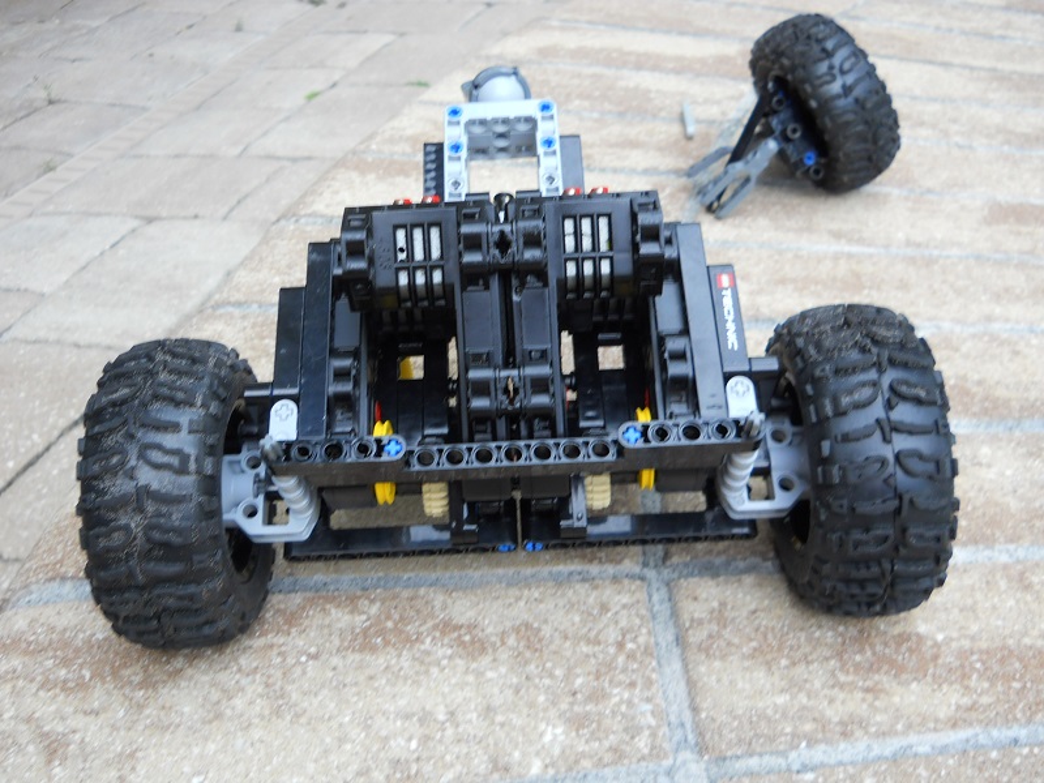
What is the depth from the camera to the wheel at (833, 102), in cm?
58.1
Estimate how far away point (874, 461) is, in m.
0.32
